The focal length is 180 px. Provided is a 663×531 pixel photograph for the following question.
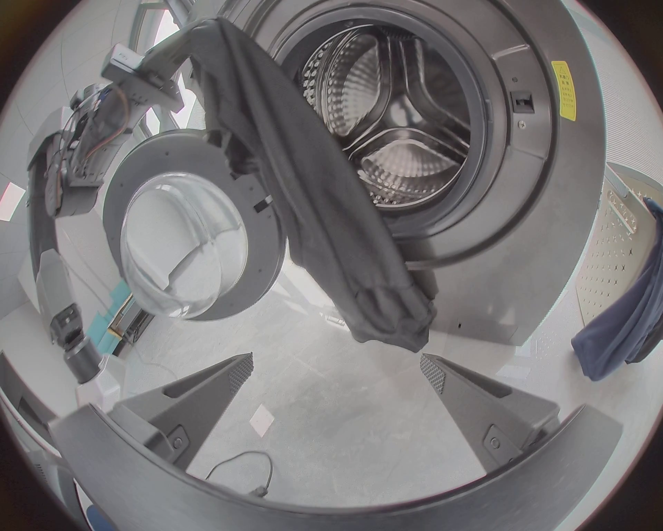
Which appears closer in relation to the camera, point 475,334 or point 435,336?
point 475,334

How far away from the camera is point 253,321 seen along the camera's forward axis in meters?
0.773

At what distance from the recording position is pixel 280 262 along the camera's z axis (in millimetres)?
405

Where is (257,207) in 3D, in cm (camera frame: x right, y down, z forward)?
(-14.5, -11.1, 32.6)

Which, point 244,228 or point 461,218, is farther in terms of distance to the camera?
point 244,228

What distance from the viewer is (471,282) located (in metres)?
0.243

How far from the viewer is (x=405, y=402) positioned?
12.88 inches

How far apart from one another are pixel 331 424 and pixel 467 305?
0.413 m

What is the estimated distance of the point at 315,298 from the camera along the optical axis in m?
0.715

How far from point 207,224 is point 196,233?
0.105 ft

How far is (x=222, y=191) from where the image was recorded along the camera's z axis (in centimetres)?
29.1

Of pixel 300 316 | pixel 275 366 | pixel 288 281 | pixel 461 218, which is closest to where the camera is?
pixel 461 218

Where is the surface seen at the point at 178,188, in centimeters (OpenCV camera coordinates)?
(-29.0, -14.3, 25.7)

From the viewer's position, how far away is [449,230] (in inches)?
8.46

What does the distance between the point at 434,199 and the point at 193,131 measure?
0.441 metres

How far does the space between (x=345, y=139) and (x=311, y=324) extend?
628mm

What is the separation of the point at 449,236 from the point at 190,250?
464mm

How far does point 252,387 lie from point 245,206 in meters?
0.582

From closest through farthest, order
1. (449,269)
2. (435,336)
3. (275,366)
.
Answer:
(449,269) → (435,336) → (275,366)

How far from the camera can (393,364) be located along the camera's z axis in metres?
0.408

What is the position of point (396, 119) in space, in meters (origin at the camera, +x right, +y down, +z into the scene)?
(0.160, -0.360, 0.353)

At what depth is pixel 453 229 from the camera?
0.210 m

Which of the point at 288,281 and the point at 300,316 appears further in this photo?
the point at 288,281
